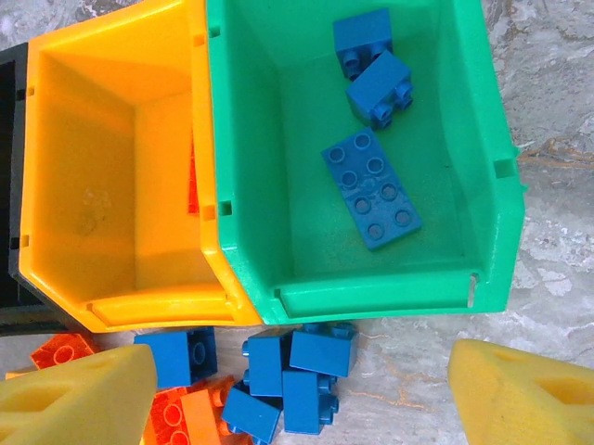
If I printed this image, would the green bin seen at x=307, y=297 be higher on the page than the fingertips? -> Yes.
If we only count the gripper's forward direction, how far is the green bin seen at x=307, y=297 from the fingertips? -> About 79 mm.
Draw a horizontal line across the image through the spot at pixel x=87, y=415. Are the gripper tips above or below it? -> Above.
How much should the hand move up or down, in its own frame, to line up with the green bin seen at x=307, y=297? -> Down: 39 mm.
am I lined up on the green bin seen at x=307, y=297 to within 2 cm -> No.
